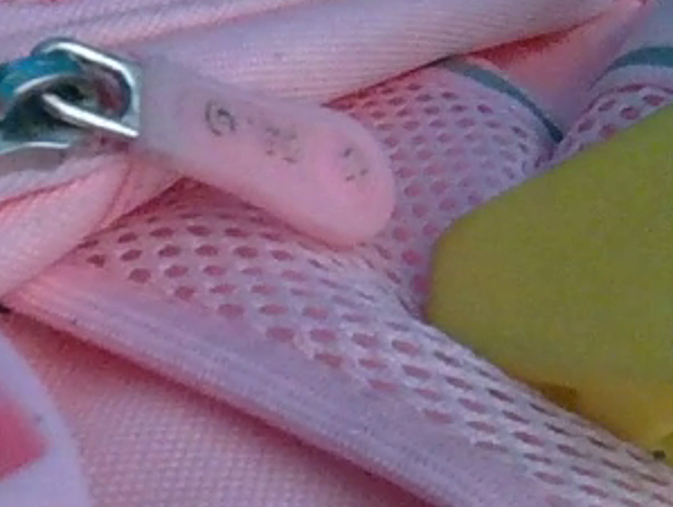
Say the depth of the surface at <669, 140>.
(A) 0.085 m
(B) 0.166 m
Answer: A
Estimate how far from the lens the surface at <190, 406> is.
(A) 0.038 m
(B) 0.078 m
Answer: B
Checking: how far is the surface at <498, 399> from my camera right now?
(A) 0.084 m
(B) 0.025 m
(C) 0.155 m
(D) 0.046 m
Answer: A
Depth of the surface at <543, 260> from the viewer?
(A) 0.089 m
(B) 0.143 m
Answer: A
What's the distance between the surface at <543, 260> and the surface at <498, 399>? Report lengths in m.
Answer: 0.015 m.
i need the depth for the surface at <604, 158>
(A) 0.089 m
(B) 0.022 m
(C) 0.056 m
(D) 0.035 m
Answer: A
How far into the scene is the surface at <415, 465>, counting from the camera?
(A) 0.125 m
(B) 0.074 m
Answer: B
